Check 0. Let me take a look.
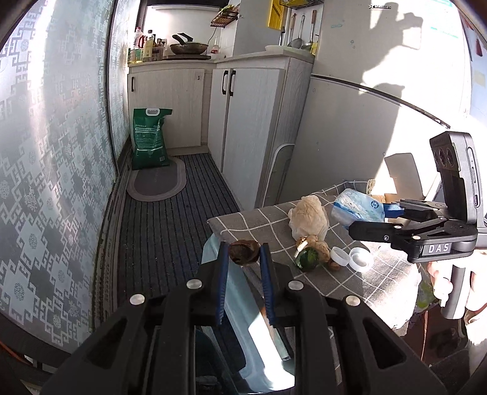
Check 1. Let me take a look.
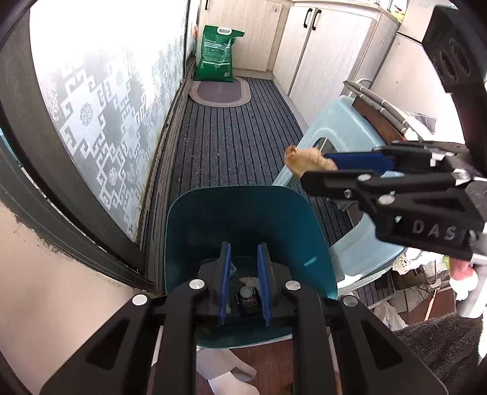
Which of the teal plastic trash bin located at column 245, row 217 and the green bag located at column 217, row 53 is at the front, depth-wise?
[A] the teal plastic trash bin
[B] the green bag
[A]
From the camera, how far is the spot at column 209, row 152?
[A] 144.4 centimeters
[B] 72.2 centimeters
[B]
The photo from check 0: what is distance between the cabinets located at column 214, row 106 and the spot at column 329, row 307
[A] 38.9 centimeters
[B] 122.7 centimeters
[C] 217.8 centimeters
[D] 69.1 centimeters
[B]
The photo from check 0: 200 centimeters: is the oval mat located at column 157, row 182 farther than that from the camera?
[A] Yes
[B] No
[B]
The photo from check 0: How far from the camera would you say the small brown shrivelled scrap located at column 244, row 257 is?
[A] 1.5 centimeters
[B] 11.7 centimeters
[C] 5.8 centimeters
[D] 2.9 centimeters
[B]
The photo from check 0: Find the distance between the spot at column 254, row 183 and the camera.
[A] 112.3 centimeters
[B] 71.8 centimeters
[B]
